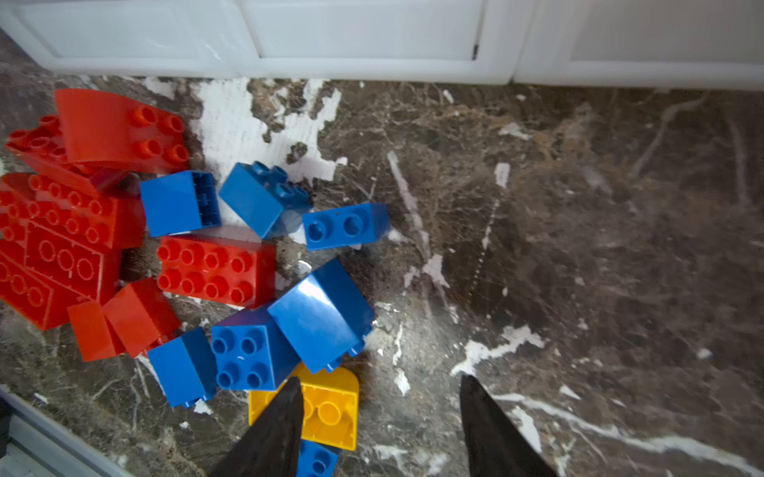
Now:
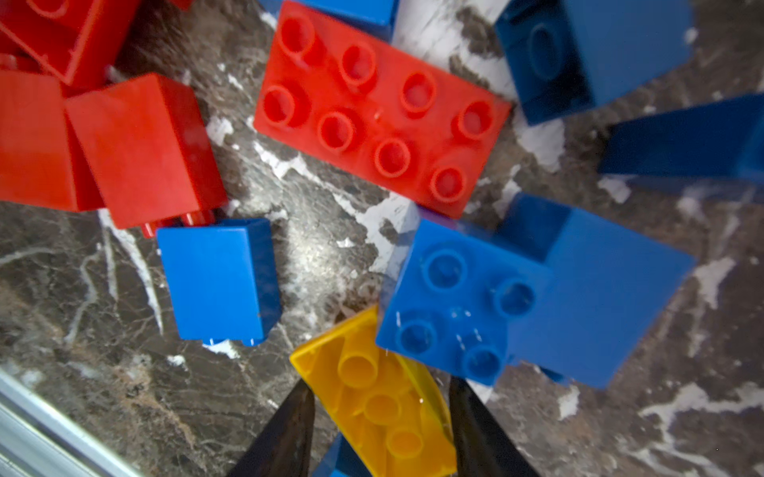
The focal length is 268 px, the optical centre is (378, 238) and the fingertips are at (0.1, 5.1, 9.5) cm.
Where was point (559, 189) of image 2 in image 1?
[324, 255]
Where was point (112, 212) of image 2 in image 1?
[128, 350]
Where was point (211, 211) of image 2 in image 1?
[172, 332]
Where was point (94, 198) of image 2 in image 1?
[122, 346]
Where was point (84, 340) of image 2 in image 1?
[140, 427]
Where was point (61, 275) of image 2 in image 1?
[123, 392]
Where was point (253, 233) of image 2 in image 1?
[187, 337]
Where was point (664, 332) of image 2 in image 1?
[429, 313]
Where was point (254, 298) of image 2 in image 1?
[194, 372]
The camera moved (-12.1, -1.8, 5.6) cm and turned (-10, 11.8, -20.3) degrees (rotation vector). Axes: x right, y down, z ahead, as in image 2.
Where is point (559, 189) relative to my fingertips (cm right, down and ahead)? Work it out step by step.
Same point in image 1: (324, 255)
Lens distortion: small
With the camera's turn undone = (324, 255) rotated by (10, -11.8, 20.3) degrees = (269, 177)
Shift in x = 269 - 559 = -290 px
Pixels from centre = 269 - 378 = -109 px
Depth = (focal length * move right - pixels from centre * move ahead) / shift = (268 * (-12.1) - (-109) * 5.6) / (-290) = (-3242.8 - (-610.4)) / (-290) = -2632.4 / (-290) = 9.1 cm
Right of the camera = (x - centre x) * depth / focal length = (559 - 378) * 9.1 / 268 = 6.1 cm
Down from the camera = (y - centre y) * depth / focal length = (189 - 238) * 9.1 / 268 = -1.7 cm
Offset = (right, down, depth) - fingertips = (6.1, -1.7, 9.1) - (0.1, 5.1, 9.5) = (6.0, -6.8, -0.4) cm
Between the fingers? no
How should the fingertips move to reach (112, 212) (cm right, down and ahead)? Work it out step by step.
Same point in image 1: (128, 350)
Lens distortion: small
With the camera's turn undone = (128, 350) rotated by (10, -11.8, 20.3) degrees = (-13, 197)
Shift in x = -13 - 112 = -125 px
Pixels from centre = -13 - 378 = -391 px
Depth = (focal length * move right - pixels from centre * move ahead) / shift = (268 * (-12.1) - (-391) * 5.6) / (-125) = (-3242.8 - (-2189.6)) / (-125) = -1053.2 / (-125) = 8.4 cm
Right of the camera = (x - centre x) * depth / focal length = (112 - 378) * 8.4 / 268 = -8.3 cm
Down from the camera = (y - centre y) * depth / focal length = (212 - 238) * 8.4 / 268 = -0.8 cm
Offset = (right, down, depth) - fingertips = (-8.3, -0.8, 8.4) - (0.1, 5.1, 9.5) = (-8.4, -5.9, -1.1) cm
Between the fingers? no
